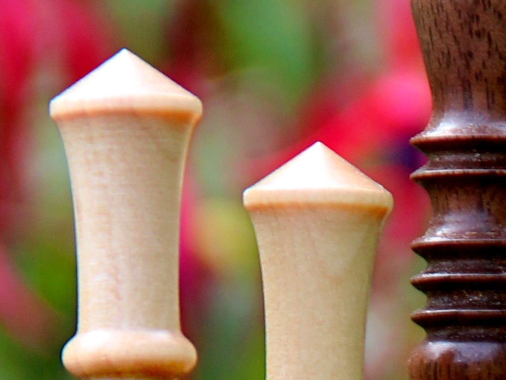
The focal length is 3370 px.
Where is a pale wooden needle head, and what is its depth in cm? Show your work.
Pixel: (127, 219)
Endpoints: (124, 51), (131, 375)
Apparent size = sqrt((131 - 124)^2 + (375 - 51)^2) = 324 px
Real size: about 2.9 cm
Depth = focal length * real size / apparent size = 3370 * 2.9 / 324 = 30.2 cm
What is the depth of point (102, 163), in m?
0.302
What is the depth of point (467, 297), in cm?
30.2
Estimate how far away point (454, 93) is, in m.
0.302
